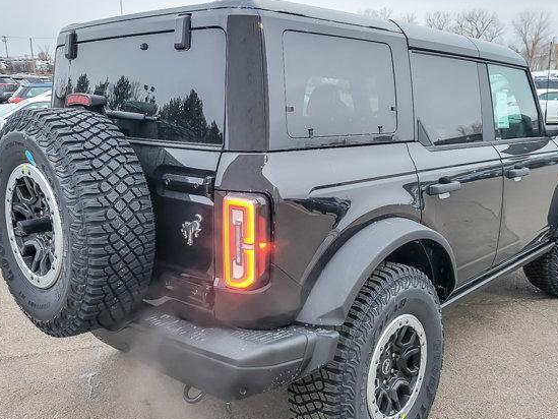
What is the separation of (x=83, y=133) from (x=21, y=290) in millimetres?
804

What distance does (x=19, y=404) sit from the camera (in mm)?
2965

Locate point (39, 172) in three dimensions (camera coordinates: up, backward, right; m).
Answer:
(0.14, -2.12, -0.93)

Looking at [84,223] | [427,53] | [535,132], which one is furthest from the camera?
[535,132]

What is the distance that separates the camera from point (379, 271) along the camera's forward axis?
7.87ft

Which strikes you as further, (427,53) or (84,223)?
(427,53)

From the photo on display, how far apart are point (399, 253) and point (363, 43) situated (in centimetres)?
103

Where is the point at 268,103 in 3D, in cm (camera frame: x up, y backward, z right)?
(40, -202, -4)

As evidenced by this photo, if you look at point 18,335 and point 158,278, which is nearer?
point 158,278

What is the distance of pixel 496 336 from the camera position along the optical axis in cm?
368

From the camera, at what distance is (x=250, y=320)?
6.69ft

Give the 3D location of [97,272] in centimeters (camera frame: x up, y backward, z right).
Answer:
(-23, -196, -66)

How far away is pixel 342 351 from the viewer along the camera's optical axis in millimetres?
2165

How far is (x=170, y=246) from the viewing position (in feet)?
7.26

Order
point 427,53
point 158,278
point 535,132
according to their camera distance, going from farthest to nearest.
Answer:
1. point 535,132
2. point 427,53
3. point 158,278

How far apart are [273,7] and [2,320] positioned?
10.4 feet

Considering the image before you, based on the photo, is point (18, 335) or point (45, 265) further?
point (18, 335)

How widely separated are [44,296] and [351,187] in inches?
52.6

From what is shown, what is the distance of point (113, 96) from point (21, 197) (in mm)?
643

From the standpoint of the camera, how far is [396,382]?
246 centimetres

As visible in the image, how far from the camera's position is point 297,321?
83.3 inches

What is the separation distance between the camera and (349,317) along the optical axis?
7.28 feet

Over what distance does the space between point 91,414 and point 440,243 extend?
2025 millimetres
